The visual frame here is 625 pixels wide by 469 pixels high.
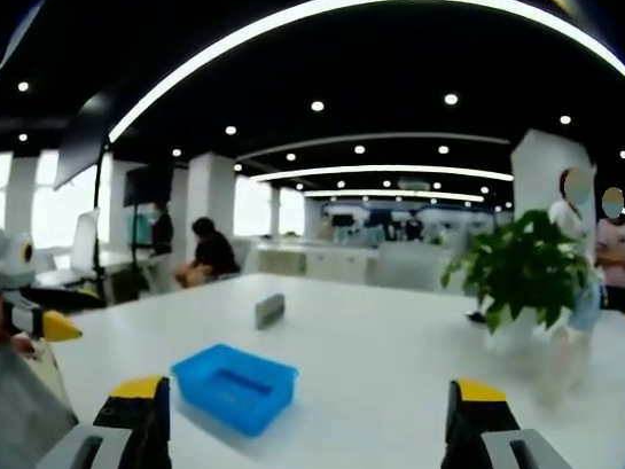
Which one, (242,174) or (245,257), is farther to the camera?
(242,174)

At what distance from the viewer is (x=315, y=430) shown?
23.8 centimetres

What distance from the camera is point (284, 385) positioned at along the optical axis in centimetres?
28.0

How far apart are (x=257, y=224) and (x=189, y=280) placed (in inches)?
145.39

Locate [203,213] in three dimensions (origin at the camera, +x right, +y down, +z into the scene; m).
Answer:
(-1.810, -0.379, 3.759)

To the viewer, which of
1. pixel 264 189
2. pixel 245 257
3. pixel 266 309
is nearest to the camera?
pixel 266 309

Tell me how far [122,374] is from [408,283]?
5.529ft

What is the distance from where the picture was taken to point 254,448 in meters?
0.195

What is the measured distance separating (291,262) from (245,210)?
2.288 m

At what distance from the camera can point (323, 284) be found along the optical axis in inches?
44.44

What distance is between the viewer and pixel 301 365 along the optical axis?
414 millimetres

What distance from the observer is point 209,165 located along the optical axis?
370.8 cm

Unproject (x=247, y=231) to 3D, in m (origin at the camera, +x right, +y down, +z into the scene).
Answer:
(-1.468, -0.093, 5.329)

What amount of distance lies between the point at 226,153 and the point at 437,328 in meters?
4.456

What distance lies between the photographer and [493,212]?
148.89 inches

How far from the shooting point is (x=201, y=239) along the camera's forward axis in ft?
7.004

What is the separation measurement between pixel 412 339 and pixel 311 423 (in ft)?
1.203

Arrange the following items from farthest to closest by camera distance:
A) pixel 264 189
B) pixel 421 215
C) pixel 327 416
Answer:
pixel 264 189 → pixel 421 215 → pixel 327 416

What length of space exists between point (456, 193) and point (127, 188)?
215.17 inches

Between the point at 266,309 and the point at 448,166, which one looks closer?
the point at 266,309

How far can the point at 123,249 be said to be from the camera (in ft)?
10.471

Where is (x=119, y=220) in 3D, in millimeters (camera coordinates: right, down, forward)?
(-3245, -345, 3159)

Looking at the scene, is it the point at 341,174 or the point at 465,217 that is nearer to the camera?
the point at 465,217
